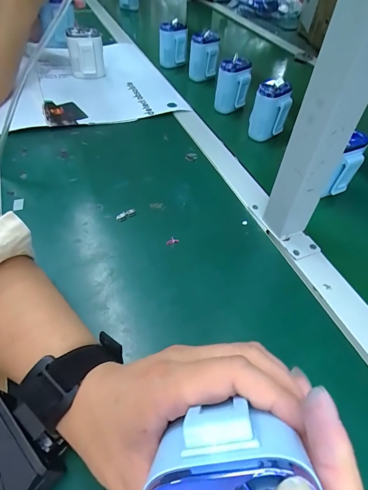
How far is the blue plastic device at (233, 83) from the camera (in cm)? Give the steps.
Edges: (236, 53), (227, 114)
True size ≈ 11.3 cm
Size in the image = sqrt((236 - 227)^2 + (114 - 53)^2) = 62 px
Focal length ≈ 310 px
Depth = focal length * true size / size in the image = 310 * 11.3 / 62 = 56.5 cm
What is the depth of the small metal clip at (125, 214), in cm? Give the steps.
Edges: (116, 219), (135, 210)
True size ≈ 2.6 cm
Size in the image = sqrt((135 - 116)^2 + (219 - 210)^2) = 21 px
Depth = focal length * true size / size in the image = 310 * 2.6 / 21 = 38.4 cm
